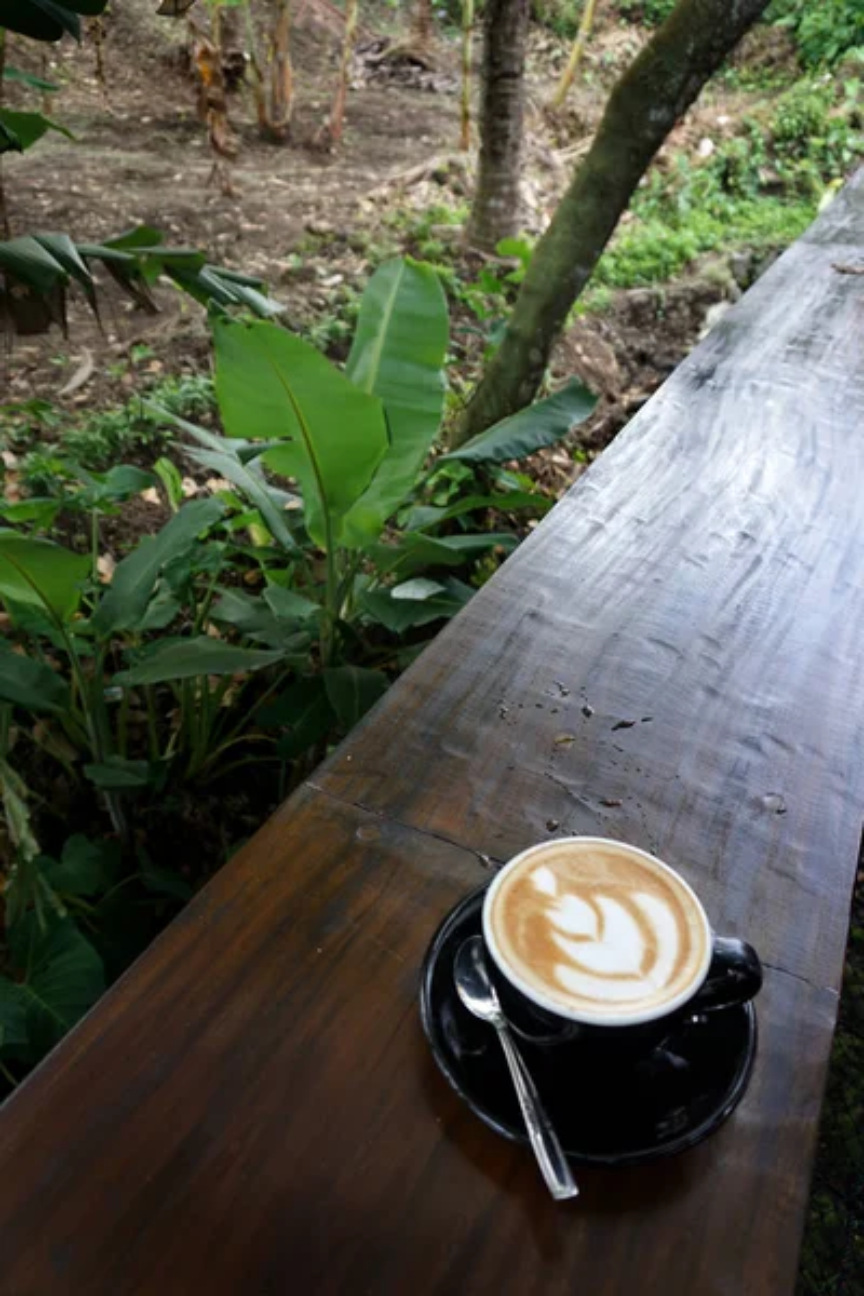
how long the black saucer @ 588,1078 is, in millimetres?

138 mm

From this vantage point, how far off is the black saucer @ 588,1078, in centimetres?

57.7 cm

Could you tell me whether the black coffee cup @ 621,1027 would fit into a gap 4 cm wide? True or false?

false

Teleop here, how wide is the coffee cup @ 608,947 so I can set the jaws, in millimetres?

84 mm

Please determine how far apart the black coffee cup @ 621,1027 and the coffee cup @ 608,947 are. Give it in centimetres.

3.9 cm

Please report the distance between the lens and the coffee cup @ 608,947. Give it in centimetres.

57.3 cm

